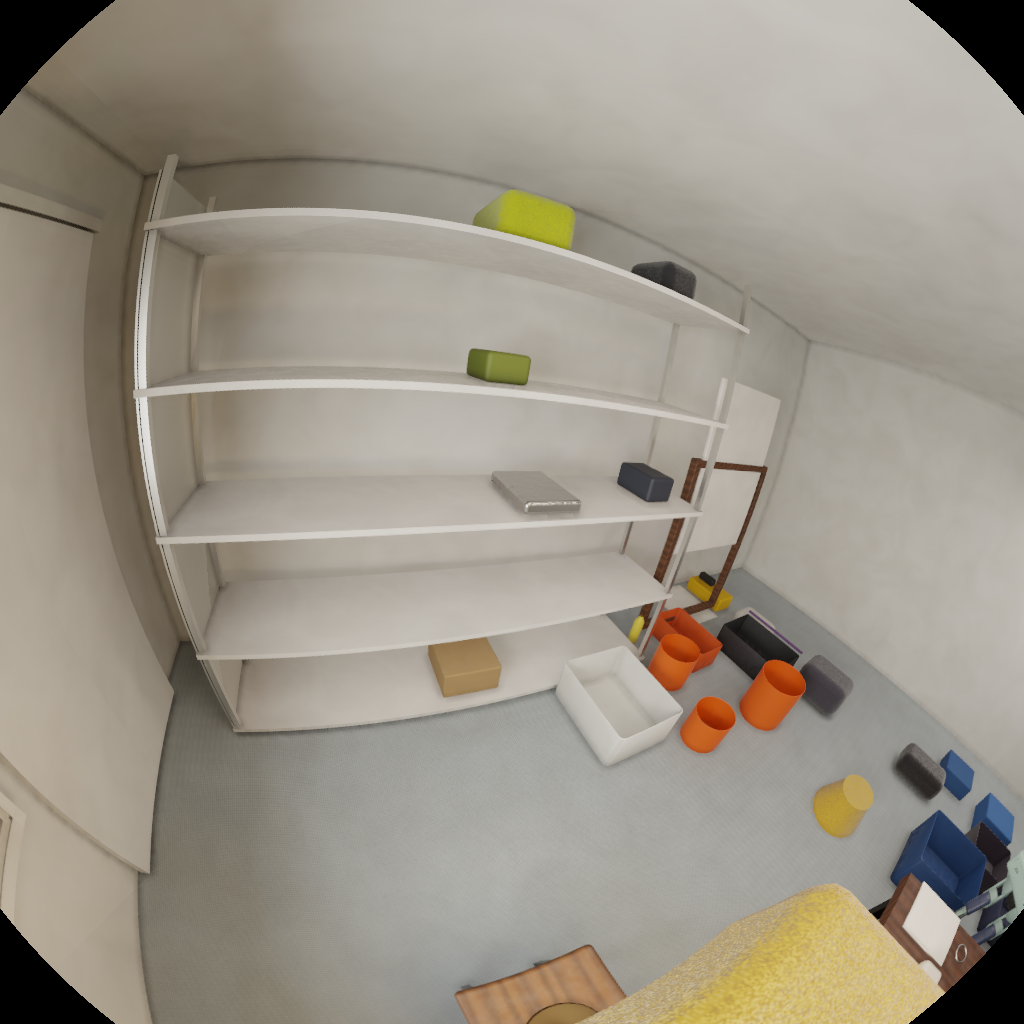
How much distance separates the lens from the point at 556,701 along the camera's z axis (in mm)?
2044

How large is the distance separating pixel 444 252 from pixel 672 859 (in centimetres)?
272.6

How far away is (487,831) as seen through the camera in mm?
1272

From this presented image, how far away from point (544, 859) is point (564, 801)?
12.67 inches

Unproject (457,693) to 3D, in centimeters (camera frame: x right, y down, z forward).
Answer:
(-29.2, 97.1, 192.2)

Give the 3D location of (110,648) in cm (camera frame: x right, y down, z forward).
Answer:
(-164.9, 56.1, 91.7)

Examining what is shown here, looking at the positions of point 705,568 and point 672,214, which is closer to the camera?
point 672,214

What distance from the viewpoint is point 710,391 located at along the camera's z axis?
2.606 meters

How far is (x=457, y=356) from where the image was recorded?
182.4 centimetres

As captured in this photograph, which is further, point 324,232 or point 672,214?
point 672,214

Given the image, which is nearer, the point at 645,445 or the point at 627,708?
the point at 627,708

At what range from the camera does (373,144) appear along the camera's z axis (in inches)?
41.04

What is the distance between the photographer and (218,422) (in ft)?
4.792

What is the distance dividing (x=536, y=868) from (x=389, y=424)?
7.028 ft

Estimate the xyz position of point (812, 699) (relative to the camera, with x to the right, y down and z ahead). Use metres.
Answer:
(2.172, 1.356, 2.002)

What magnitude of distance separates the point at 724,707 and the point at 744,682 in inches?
24.16

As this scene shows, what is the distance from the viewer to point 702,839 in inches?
48.19

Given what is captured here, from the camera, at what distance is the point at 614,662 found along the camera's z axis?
2230 mm

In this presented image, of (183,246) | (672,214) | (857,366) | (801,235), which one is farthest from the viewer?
(857,366)

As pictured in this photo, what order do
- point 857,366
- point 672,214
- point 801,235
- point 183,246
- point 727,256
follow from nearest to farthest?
point 183,246 → point 801,235 → point 672,214 → point 727,256 → point 857,366

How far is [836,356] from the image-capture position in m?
2.662

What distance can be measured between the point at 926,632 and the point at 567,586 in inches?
132.94

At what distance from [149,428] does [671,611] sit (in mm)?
3193
